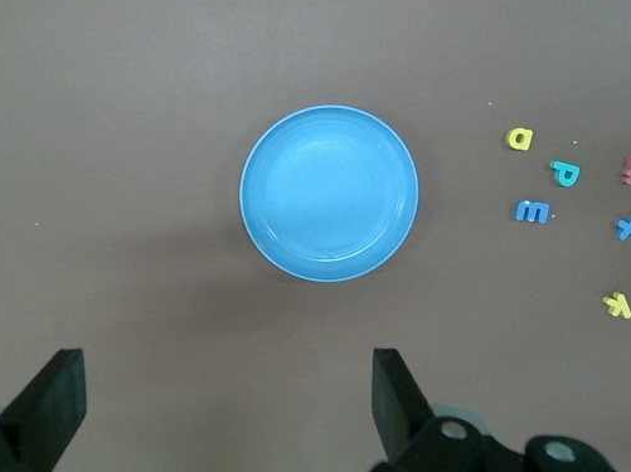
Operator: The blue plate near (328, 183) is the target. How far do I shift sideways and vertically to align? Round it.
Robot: 3 inches right and 1 inch up
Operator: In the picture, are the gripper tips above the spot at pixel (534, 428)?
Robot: yes
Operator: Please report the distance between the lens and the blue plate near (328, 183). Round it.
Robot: ~22 inches
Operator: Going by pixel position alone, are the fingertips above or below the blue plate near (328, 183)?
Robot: below
